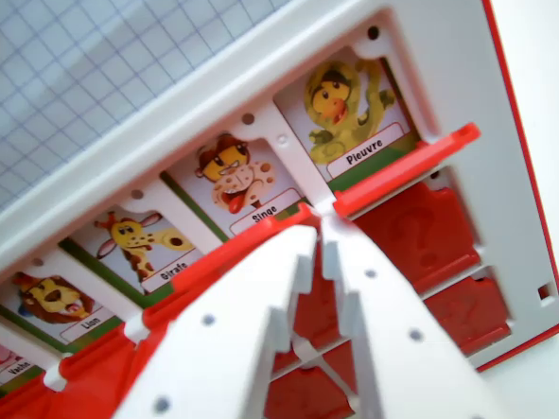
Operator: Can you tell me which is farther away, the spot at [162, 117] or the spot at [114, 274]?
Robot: The spot at [114, 274].
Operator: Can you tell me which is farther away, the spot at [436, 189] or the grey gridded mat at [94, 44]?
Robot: The spot at [436, 189].
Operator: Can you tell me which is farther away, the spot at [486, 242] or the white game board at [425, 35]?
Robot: The spot at [486, 242].
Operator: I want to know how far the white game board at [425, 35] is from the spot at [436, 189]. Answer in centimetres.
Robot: 3.8 cm.
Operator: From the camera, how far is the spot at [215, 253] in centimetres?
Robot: 8.7 cm.
